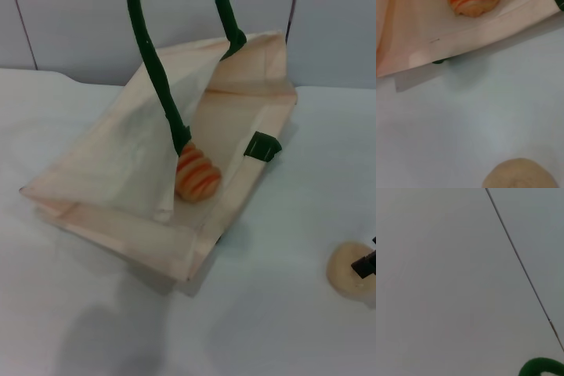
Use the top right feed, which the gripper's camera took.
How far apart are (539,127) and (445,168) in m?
0.10

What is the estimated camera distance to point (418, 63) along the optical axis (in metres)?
0.29

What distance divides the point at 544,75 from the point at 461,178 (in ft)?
0.45

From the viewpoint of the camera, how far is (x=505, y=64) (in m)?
0.27

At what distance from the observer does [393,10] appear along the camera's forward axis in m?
0.33

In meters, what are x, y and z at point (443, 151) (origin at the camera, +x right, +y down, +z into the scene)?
(-0.029, 0.063, 0.261)

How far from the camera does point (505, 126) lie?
0.812 feet

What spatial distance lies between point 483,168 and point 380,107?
0.511ft

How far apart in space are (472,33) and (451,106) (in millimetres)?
88

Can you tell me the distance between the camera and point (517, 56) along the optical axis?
0.27 meters

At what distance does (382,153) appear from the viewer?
0.937ft

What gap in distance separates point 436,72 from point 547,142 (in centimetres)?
15.2

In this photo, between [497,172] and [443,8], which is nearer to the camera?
[497,172]

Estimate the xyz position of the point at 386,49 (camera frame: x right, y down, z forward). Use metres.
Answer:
(-0.110, -0.059, 0.317)

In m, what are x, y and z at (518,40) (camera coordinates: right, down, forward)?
(0.054, -0.061, 0.274)

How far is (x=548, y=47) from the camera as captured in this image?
0.26m

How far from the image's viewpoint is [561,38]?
258 mm

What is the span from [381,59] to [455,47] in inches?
4.09

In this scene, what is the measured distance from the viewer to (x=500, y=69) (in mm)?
270

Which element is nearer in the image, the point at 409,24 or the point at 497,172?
the point at 497,172
